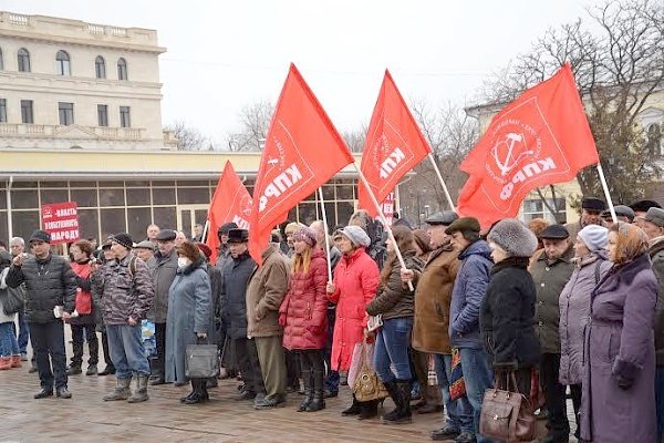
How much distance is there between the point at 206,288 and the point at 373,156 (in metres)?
2.46

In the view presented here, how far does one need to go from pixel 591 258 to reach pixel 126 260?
6131 mm

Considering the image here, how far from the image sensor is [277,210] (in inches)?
381

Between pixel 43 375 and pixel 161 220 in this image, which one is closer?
pixel 43 375

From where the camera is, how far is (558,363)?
802 cm

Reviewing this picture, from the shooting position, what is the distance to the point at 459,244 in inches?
309

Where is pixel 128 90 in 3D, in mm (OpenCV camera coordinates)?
(-16599, -10719, 76938)

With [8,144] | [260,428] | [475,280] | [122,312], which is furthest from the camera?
[8,144]

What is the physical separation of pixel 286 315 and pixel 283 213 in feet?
3.94

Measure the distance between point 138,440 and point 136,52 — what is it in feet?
235

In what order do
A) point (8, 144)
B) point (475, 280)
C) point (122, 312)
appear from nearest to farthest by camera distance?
point (475, 280), point (122, 312), point (8, 144)

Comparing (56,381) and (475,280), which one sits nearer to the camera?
(475,280)

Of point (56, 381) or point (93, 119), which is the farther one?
point (93, 119)

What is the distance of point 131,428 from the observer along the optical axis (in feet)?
31.7

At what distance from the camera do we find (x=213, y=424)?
9.50m

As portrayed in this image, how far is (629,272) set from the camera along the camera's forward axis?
20.9 feet

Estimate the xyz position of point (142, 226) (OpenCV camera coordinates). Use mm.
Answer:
(-7505, 197, 37219)

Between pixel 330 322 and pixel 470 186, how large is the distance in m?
2.32

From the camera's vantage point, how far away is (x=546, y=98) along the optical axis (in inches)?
378

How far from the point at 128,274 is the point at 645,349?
22.4 feet

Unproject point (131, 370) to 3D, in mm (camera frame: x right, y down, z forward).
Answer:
(-2464, 1826, 11547)

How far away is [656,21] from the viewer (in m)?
39.2

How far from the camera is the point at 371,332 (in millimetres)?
9180
